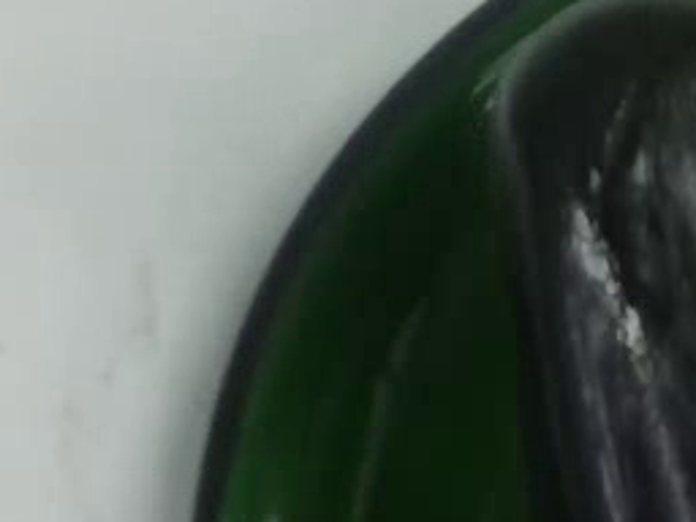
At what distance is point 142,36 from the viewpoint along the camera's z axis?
0.930ft

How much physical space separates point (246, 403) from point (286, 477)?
0.043ft

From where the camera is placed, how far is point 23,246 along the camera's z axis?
11.16 inches

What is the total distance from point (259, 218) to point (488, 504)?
6.1 centimetres

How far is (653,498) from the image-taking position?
15.0 cm

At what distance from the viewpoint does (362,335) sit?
260 millimetres

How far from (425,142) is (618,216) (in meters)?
0.106

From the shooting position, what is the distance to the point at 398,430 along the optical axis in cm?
26.1

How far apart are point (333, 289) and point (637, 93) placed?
0.357ft

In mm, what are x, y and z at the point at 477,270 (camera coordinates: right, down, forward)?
(21, 1, 261)

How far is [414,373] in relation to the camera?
26.1 centimetres

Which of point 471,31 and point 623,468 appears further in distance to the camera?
point 471,31

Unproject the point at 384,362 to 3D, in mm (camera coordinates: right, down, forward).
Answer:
(6, 16, 261)

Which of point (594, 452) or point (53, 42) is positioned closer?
point (594, 452)

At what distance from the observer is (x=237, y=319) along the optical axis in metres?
0.276

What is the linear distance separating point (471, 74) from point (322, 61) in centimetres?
3.2

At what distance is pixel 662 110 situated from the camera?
0.155 metres

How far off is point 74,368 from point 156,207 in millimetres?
30

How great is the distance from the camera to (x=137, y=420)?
0.277m

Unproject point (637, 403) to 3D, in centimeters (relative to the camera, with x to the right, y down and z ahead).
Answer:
(2.7, 1.3, 15.1)

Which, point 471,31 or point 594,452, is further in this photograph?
point 471,31
